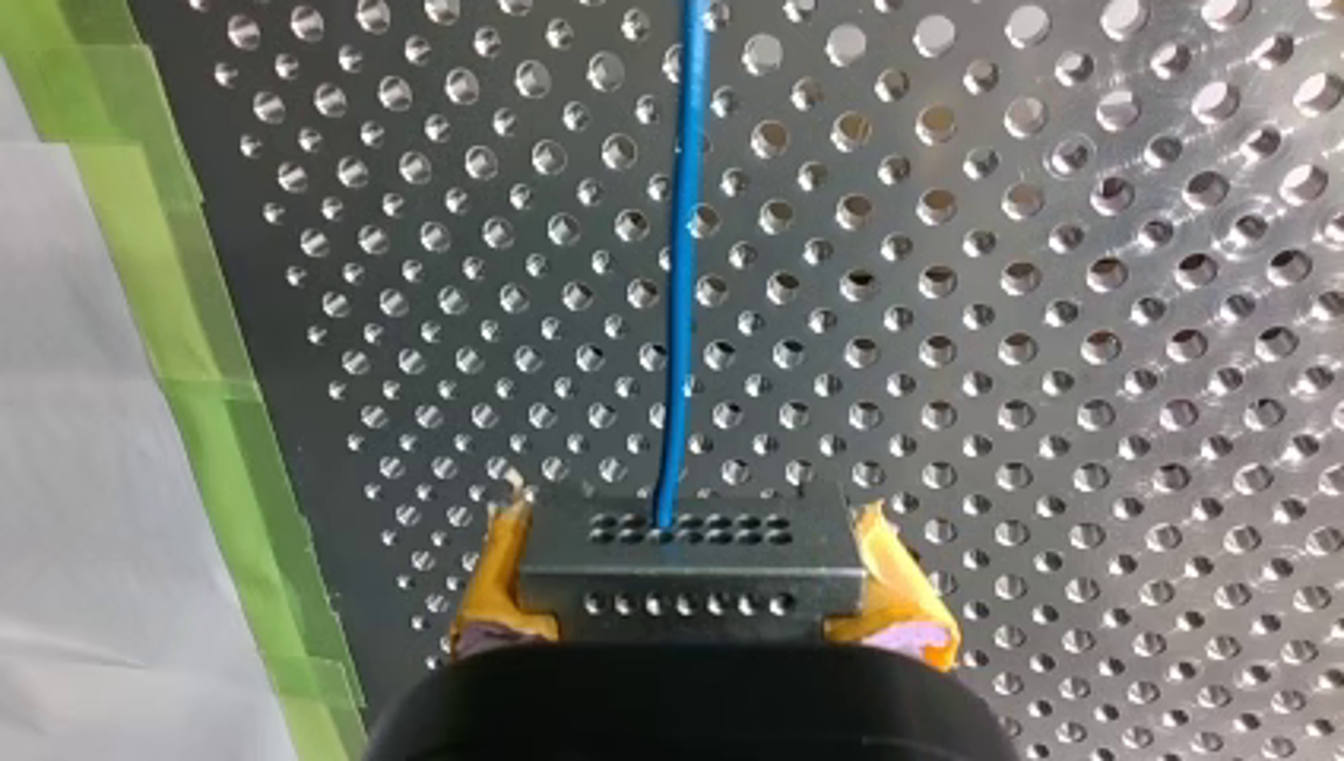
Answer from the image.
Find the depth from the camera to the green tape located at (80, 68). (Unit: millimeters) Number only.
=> 276
